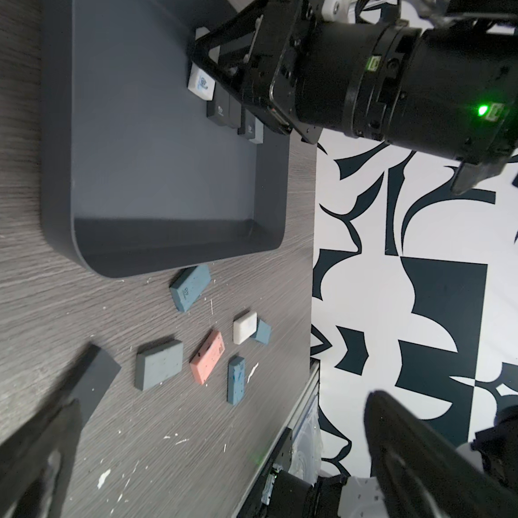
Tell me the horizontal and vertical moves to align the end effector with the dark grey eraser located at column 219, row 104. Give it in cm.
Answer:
0.3 cm to the right, then 7.0 cm up
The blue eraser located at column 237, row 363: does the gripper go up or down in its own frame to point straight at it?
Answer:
down
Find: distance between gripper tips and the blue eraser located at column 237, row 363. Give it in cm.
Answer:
approximately 27.5 cm
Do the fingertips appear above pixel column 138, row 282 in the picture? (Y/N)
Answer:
N
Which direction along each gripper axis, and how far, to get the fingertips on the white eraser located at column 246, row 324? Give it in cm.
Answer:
3.7 cm to the right, then 16.4 cm down, then 22.3 cm forward
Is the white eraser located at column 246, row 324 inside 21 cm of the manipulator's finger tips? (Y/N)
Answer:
N
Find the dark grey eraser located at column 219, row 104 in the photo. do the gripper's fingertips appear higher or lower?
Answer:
lower
